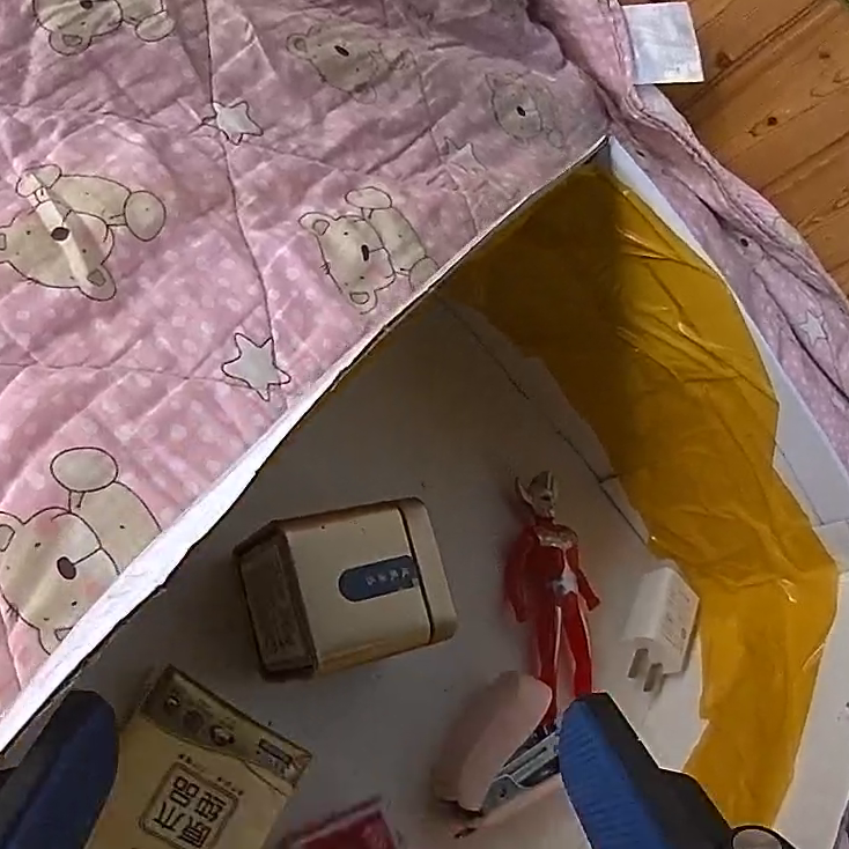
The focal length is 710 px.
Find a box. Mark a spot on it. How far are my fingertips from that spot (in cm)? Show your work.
Where the fingertips would meet: at (336, 695), depth ≈ 13.1 cm
Box: at (340, 591), depth ≈ 20.5 cm
Forward = object depth - fingertip depth = 20.5 - 13.1 = 7.4 cm
Right of the fingertips ≈ 0.1 cm
Down from the fingertips ≈ -1.1 cm
Distance = √(forward² + right² + down²) = √(7.4² + 0.1² + (-1.1)²) = 7.5 cm
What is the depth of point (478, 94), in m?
0.357
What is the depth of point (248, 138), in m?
0.279
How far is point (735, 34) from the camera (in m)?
0.363
